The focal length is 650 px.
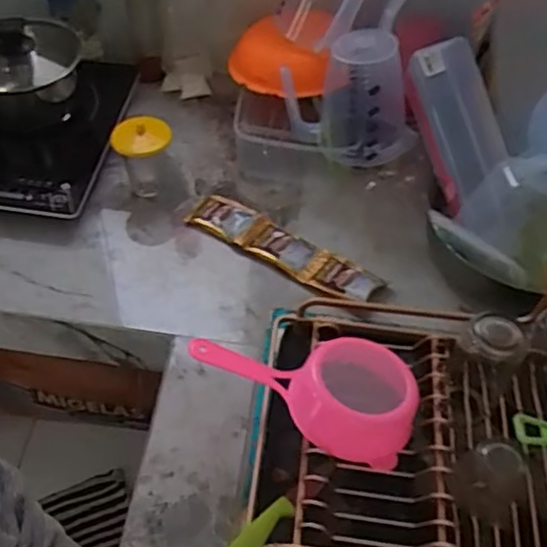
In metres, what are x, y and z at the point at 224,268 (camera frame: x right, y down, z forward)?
(-0.070, -0.006, 0.903)

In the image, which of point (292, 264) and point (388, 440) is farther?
point (292, 264)

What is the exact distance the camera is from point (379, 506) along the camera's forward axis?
0.621 metres

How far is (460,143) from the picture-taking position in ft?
2.948

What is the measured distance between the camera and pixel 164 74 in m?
1.147

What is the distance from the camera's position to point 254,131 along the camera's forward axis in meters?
0.987

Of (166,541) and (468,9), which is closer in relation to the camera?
(166,541)

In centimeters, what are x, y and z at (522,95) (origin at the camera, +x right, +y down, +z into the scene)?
(34.1, -24.5, 96.0)

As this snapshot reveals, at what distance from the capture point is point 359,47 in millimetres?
837

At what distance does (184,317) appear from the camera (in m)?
0.844

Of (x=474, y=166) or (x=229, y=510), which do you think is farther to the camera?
(x=474, y=166)

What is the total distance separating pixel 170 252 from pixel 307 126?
26.1cm

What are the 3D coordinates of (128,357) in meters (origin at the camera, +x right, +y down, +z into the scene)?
(-0.197, 0.115, 0.862)

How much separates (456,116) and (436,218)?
0.170 metres

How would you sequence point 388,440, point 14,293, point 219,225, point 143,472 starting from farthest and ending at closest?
1. point 219,225
2. point 14,293
3. point 143,472
4. point 388,440

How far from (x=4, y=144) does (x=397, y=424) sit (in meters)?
0.821

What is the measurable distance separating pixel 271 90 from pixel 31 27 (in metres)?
0.402

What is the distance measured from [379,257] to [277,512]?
432 mm

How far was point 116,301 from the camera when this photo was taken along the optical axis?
33.72 inches

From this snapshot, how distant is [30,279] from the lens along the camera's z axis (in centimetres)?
85.9

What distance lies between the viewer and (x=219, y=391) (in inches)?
30.26

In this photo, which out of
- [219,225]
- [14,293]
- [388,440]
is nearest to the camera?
[388,440]

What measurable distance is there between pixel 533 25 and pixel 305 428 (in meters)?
0.655
